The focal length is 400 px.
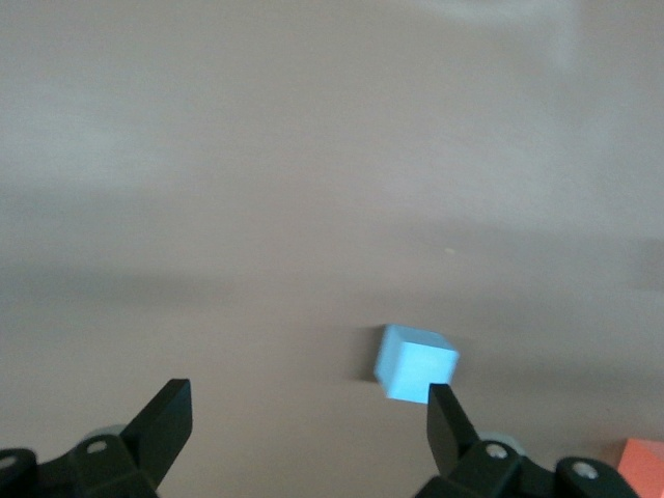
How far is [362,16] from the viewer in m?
0.40

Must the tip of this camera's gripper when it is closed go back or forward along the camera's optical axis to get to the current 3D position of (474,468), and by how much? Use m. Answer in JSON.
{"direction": "back", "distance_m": 0.066}

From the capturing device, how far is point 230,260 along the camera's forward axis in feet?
1.38

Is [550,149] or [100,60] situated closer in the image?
[100,60]

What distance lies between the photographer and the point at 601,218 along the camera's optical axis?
455 mm

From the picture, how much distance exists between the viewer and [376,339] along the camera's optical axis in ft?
1.48

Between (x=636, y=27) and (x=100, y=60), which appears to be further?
(x=636, y=27)

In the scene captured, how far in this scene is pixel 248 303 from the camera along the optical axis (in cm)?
43.0

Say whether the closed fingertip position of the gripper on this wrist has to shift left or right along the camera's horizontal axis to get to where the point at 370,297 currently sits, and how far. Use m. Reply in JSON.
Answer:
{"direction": "right", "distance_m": 0.049}

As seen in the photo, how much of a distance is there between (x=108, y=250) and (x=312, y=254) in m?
0.21

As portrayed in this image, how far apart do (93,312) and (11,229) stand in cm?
11.2

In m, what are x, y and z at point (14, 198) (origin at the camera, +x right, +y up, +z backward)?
(-0.316, 0.054, -0.392)

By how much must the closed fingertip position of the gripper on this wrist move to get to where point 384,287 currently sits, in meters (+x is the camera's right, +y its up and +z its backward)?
(0.064, 0.025, -0.277)

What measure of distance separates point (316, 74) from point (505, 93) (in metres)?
0.20

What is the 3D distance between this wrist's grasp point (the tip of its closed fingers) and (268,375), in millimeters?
295

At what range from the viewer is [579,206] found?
0.45 meters

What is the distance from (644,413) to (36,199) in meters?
0.73

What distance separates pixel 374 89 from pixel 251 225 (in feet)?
0.61

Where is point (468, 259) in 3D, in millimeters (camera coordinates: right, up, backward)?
(148, -7, -446)

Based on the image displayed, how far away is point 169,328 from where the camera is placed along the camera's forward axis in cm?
42.5

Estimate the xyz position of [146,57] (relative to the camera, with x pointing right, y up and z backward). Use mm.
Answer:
(-181, 189, -384)

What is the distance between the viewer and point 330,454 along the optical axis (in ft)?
1.52

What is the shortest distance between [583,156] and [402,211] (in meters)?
0.21

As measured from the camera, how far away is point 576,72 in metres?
0.43

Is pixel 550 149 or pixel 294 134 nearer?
pixel 294 134
